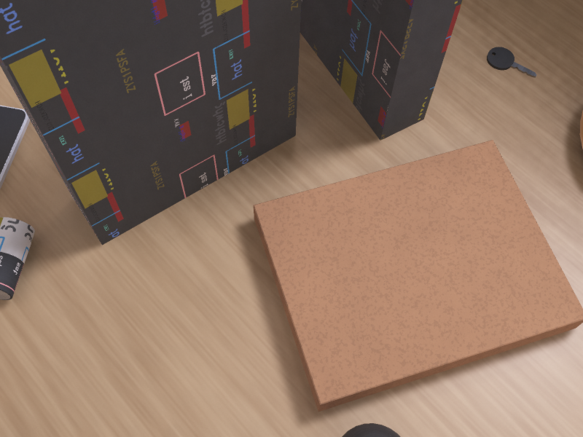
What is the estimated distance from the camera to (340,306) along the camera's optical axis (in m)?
0.552

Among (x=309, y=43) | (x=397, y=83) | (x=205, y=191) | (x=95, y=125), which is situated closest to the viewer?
(x=95, y=125)

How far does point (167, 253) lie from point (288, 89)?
174 millimetres

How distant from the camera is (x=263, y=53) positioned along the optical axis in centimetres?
52.3

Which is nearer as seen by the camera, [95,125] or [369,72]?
[95,125]

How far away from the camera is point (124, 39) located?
42.7cm

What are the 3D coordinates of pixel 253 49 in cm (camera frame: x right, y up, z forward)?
(-2.8, 12.4, 51.2)

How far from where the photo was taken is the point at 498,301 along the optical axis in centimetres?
55.6

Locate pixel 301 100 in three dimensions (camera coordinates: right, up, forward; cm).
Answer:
(1.0, 11.5, 67.6)

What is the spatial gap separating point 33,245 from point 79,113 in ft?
0.632

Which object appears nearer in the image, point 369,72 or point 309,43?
point 369,72

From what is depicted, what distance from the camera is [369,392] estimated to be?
53.6 cm

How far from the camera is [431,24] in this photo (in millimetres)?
533

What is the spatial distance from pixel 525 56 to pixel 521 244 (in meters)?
0.229

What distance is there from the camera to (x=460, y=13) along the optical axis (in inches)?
28.72

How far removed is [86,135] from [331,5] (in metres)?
0.262

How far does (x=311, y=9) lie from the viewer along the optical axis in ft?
2.168
